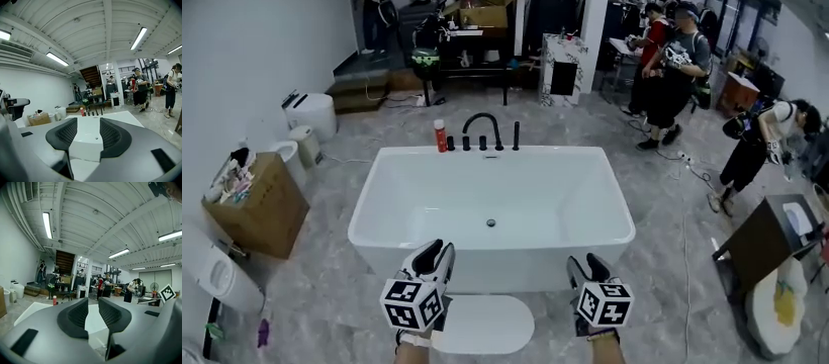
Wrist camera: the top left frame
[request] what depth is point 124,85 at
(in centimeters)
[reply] Maybe 294.9 cm.
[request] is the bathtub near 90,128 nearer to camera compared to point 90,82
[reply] yep
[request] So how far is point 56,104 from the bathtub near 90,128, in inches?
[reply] It comes to 110.0 in.
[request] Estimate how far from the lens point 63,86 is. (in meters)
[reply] About 3.608 m.
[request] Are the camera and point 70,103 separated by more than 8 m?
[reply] nope
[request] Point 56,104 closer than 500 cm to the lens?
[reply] yep
